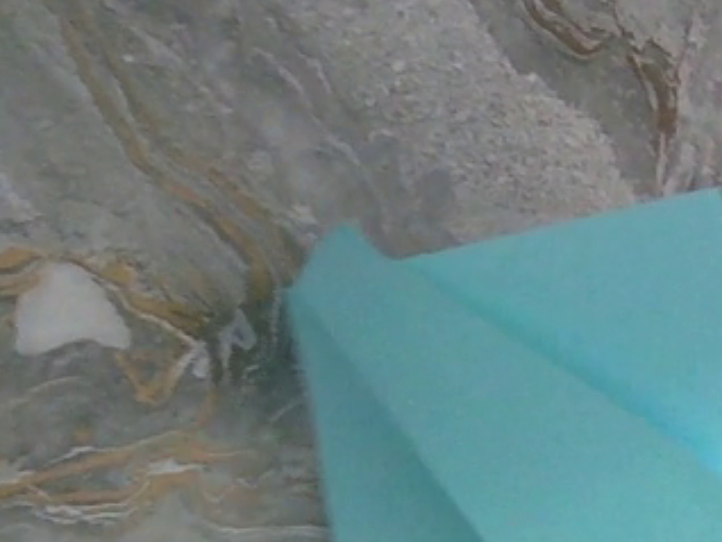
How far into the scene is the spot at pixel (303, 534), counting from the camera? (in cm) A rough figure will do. 20 cm.
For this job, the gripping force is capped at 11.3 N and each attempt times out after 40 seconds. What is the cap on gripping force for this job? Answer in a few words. 11.3 N
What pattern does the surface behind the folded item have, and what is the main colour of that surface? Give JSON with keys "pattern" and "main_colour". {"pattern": "stone-like veins and swirls", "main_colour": "grey"}
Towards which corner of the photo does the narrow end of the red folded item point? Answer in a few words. It's turquoise, not red; upper left.
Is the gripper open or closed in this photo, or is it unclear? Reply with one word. Unclear
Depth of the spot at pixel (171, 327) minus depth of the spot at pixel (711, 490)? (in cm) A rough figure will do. 3 cm.
